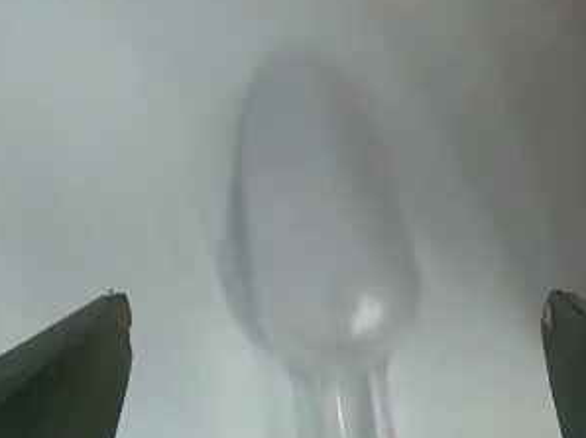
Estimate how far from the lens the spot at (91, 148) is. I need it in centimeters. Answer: 29.2 centimeters
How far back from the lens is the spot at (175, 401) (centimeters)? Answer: 28.8 centimeters
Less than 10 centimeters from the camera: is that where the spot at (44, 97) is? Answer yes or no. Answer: no
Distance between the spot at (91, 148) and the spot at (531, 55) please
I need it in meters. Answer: 0.176 meters
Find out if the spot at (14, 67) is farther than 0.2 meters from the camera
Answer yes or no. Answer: yes
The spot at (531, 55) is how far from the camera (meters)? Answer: 0.302 meters
